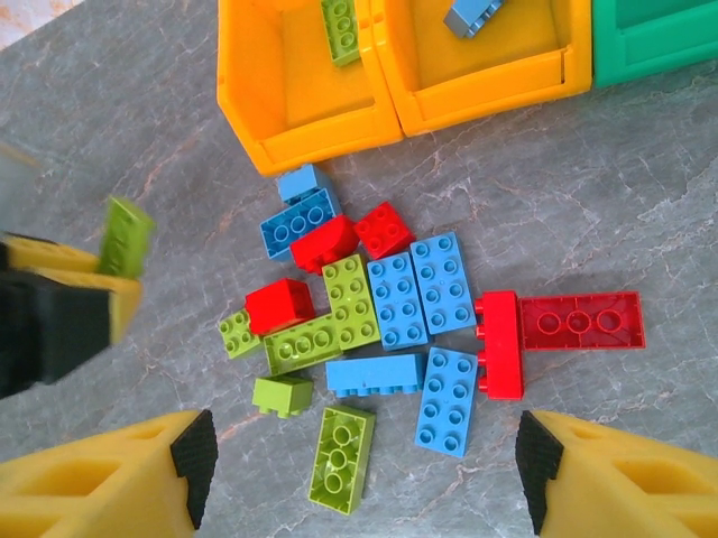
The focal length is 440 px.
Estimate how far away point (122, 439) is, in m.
0.075
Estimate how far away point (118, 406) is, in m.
0.410
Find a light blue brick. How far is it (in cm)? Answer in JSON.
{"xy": [450, 386], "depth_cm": 27.8}
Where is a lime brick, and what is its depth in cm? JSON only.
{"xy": [348, 428], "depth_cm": 29.6}
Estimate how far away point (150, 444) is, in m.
0.073
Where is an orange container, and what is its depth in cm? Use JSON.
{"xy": [297, 109], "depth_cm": 37.8}
